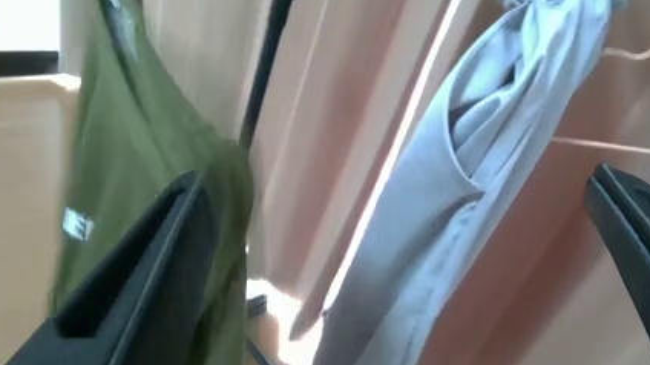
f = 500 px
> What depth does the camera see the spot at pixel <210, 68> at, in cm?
The depth is 109.6 cm.
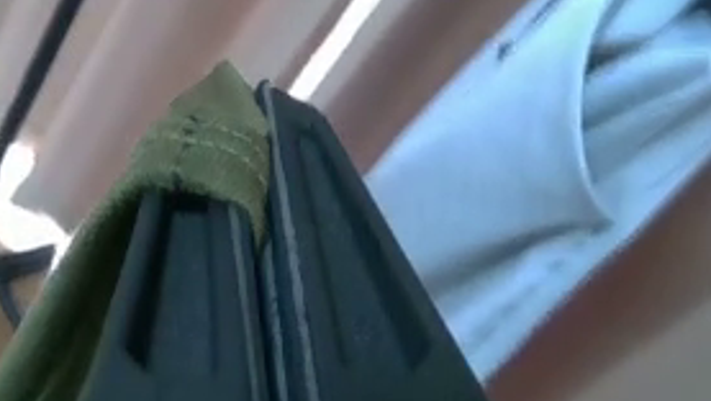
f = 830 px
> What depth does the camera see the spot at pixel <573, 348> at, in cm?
The depth is 77.7 cm.
